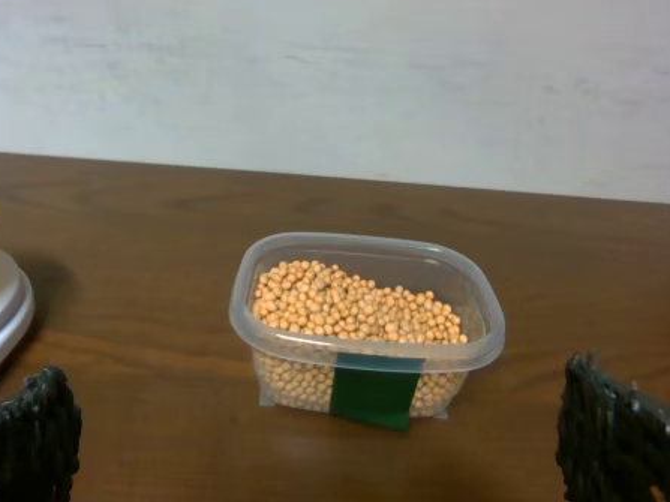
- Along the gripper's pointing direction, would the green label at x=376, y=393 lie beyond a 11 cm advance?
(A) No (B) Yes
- B
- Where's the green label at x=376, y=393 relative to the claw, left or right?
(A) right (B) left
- A
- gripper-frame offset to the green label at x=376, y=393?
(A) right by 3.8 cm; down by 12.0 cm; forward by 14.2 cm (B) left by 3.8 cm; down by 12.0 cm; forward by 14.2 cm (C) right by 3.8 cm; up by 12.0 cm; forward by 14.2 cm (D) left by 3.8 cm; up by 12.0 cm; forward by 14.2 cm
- A
